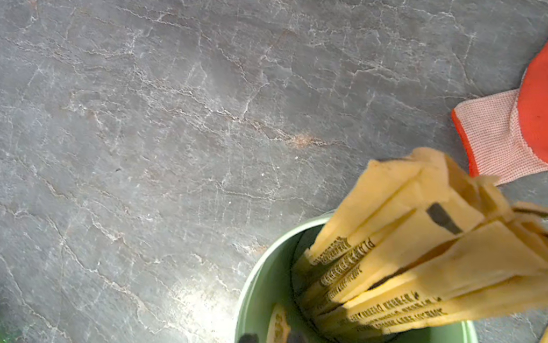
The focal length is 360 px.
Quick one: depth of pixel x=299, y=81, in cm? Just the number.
33.1
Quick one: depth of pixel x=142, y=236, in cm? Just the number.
35.5
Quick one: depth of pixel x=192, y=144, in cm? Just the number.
35.0
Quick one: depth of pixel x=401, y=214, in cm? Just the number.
11.3
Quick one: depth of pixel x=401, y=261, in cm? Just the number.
13.2
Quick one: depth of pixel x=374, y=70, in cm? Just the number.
31.7
